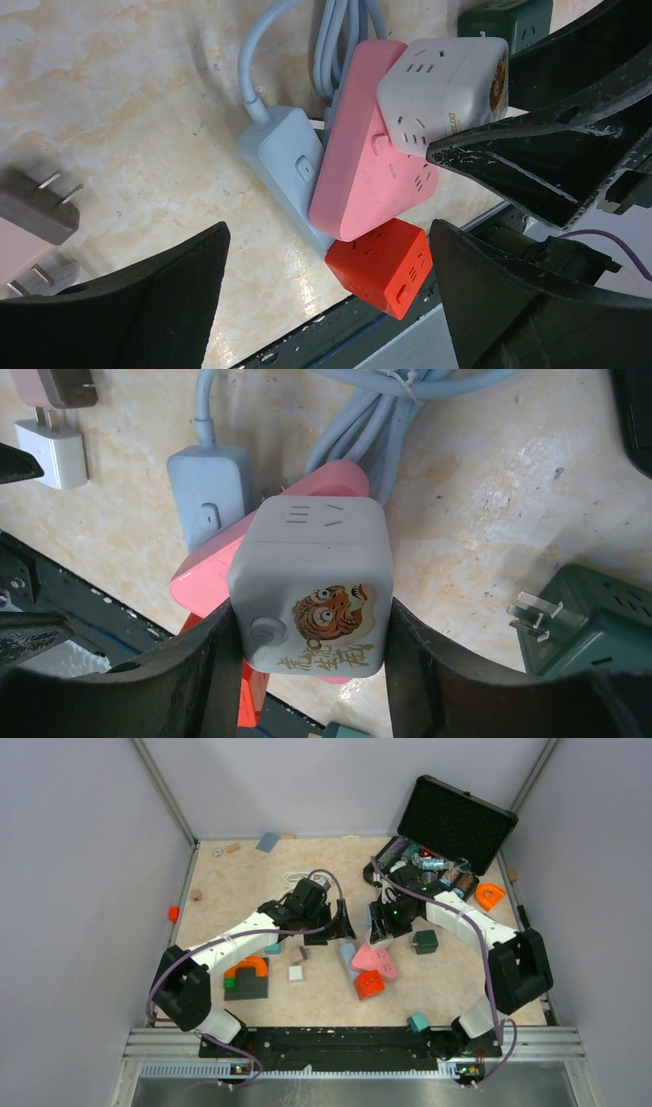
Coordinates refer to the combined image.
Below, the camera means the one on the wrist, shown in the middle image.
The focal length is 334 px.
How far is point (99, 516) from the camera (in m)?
0.305
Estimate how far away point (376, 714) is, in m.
0.308
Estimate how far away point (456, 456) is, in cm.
18.5
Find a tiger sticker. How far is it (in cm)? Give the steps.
Position in the image: (332, 613)
Edges: (295, 620), (372, 611)
Size in the image = √((372 − 295)² + (620 − 611)²) = 78 px
Actual size ≈ 2.6 cm
Depth = focal length × actual size ÷ size in the image = 334 × 2.6 ÷ 78 = 11.1 cm
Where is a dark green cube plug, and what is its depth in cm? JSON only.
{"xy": [592, 618], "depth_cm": 15.1}
